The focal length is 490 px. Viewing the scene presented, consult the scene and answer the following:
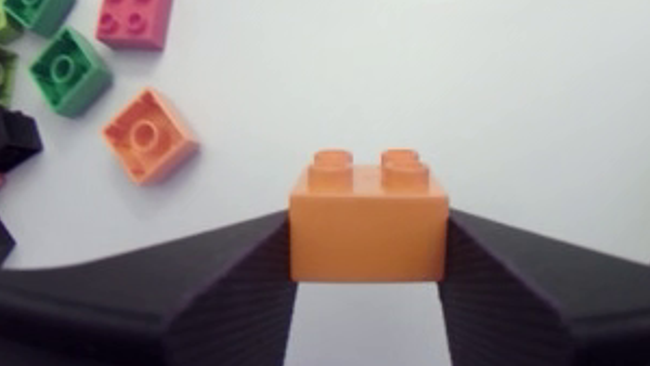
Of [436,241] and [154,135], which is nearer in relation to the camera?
[436,241]

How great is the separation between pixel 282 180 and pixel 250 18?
3.12 inches

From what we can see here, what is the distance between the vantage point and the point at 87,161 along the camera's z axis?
229 millimetres

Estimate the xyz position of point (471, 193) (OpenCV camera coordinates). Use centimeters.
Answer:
(6.5, 0.6, 21.4)

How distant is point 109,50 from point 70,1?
0.127ft

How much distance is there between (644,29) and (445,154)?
0.425 ft

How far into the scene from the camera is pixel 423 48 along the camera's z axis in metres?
0.217

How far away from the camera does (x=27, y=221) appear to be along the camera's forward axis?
0.231 metres

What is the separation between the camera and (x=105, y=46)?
0.230 m

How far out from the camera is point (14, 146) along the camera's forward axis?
0.209m

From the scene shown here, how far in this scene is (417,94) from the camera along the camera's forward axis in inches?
8.55

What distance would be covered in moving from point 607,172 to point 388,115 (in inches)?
4.35

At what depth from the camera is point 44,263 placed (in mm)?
231

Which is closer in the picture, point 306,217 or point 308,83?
point 306,217

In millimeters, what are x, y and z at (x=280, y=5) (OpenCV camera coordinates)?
(-22, -84, 223)

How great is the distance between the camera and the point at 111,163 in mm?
228

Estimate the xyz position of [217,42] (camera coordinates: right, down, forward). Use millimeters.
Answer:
(-52, -66, 225)

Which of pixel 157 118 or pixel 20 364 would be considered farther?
pixel 157 118

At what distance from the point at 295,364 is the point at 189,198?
9.1 cm

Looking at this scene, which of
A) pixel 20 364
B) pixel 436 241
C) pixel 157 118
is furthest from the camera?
pixel 157 118

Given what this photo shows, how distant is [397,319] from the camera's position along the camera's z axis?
8.48 inches

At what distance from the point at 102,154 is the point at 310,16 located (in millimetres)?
124

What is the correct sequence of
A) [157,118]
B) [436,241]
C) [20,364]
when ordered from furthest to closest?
1. [157,118]
2. [436,241]
3. [20,364]
